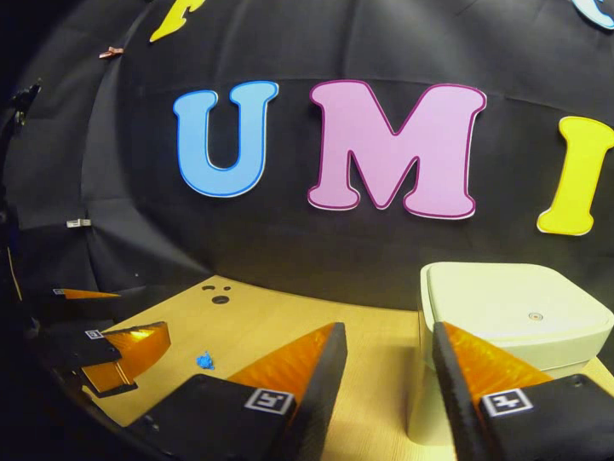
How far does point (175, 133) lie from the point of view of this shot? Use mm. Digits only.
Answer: 654
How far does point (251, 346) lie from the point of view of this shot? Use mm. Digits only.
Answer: 572
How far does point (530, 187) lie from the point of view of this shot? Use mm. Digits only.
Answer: 396
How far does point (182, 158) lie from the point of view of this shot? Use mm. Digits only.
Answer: 665
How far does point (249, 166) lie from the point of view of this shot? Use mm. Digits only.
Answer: 613
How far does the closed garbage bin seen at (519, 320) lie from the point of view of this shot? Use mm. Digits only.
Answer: 172
